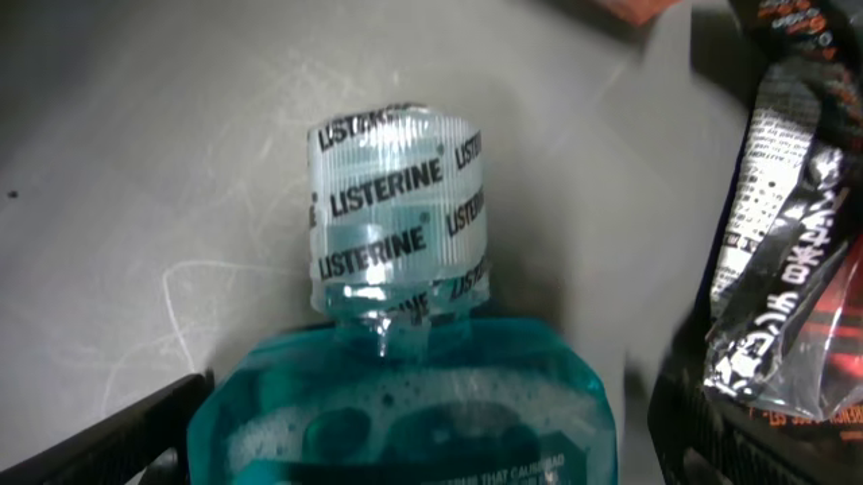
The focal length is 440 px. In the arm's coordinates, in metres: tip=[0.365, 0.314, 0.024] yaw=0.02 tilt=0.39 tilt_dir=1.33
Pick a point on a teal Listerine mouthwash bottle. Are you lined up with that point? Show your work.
Teal Listerine mouthwash bottle: at (403, 256)
Spot straight below the gripper: (427, 398)
Error right in the picture ≈ -0.006 m
Error up in the picture ≈ 0.033 m
Picture right, in the arm's axes = (cos(yaw), sin(yaw)) = (cos(0.02), sin(0.02)) = (1.000, 0.020)
Picture up, in the arm's axes = (-sin(yaw), cos(yaw)) = (-0.020, 1.000)
Move = error right × picture right + error up × picture up = -0.006 × (1.000, 0.020) + 0.033 × (-0.020, 1.000) = (-0.007, 0.033) m
Target = tip + move = (0.365, 0.314) + (-0.007, 0.033) = (0.358, 0.347) m
Length of the move = √((-0.007)² + 0.033²) = 0.034 m
Lined up (within 0.02 m)? 0.034 ≥ 0.02, so no
